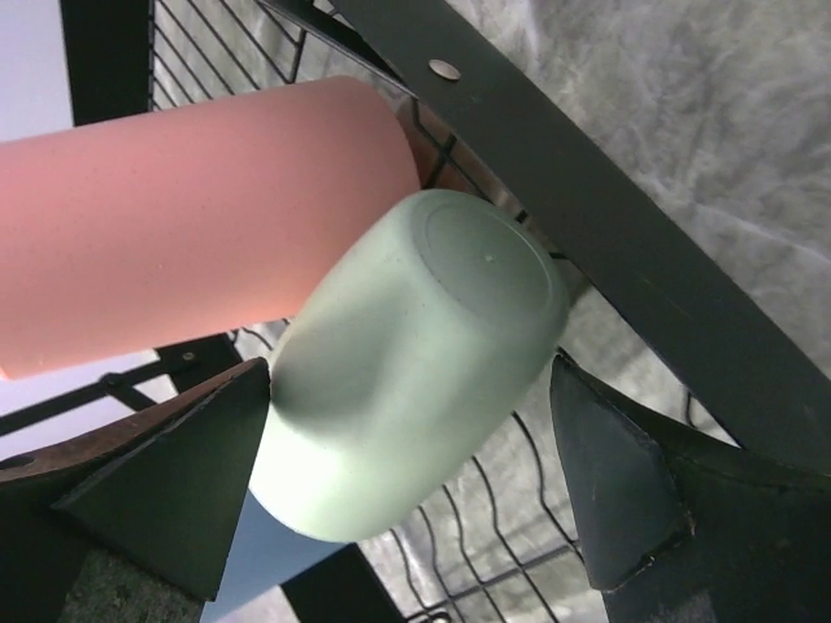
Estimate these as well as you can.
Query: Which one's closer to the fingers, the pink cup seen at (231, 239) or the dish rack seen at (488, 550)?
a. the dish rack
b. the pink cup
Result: b. the pink cup
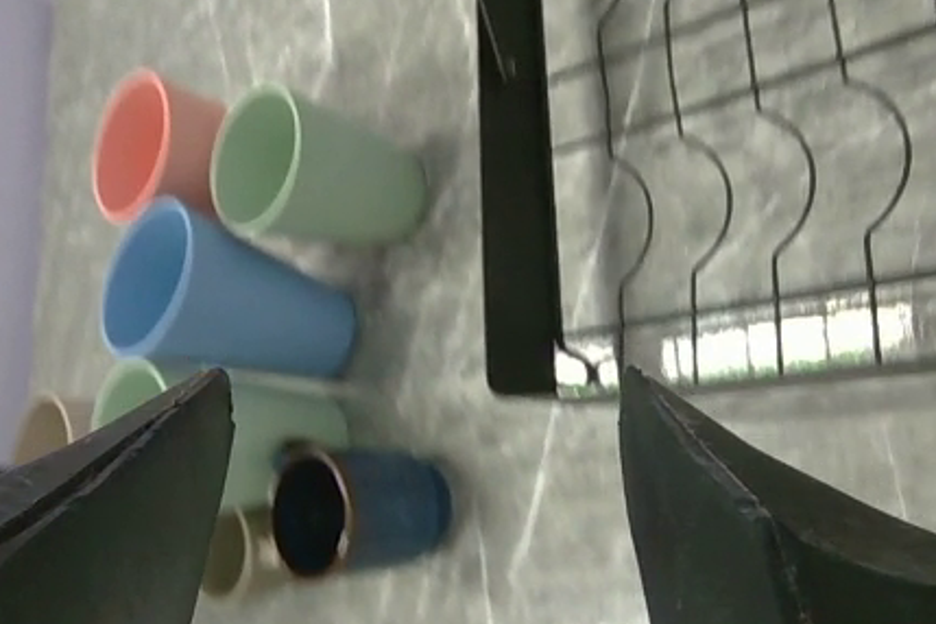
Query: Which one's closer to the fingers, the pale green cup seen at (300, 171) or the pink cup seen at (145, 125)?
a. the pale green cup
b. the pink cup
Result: a. the pale green cup
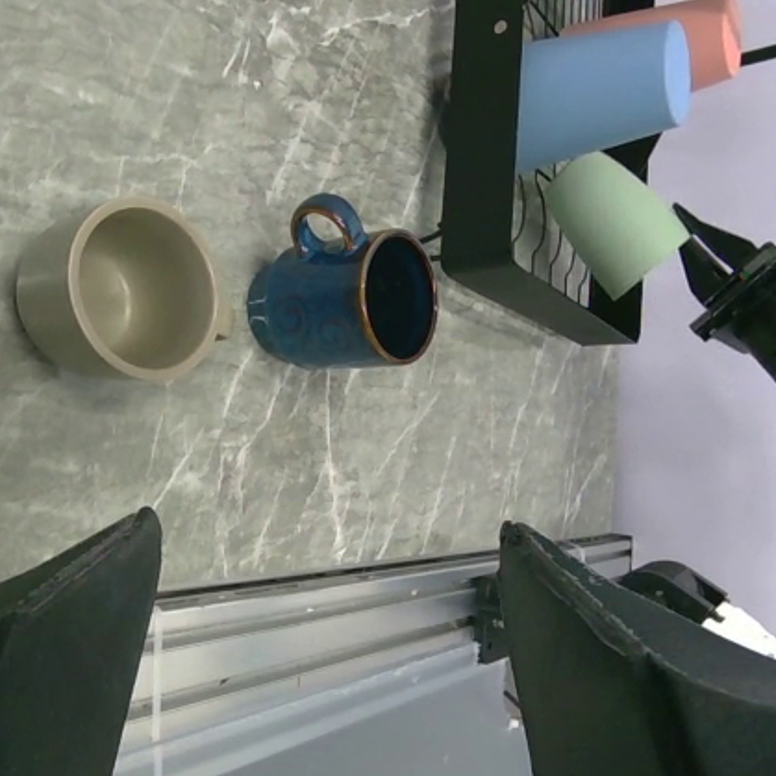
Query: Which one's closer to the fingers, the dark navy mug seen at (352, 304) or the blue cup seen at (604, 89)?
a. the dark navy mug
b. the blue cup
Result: a. the dark navy mug
